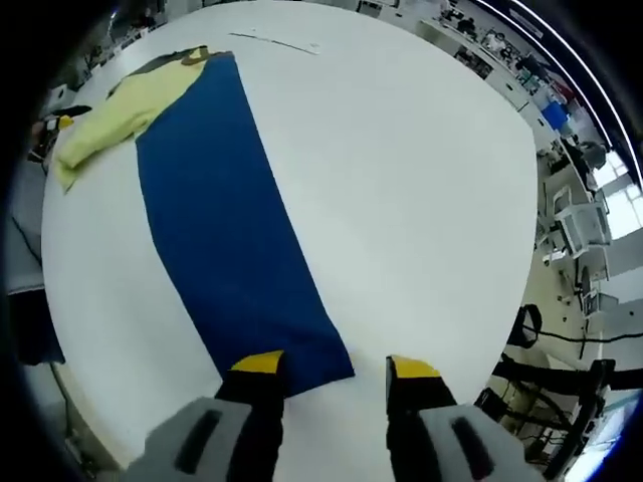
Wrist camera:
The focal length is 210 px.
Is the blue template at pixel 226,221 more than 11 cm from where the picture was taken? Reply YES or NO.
YES

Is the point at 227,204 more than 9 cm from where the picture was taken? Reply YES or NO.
YES

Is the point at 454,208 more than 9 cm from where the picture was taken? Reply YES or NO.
YES

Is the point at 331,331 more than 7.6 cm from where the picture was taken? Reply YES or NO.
YES

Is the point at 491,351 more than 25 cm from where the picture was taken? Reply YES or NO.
NO

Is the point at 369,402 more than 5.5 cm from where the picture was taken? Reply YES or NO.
YES

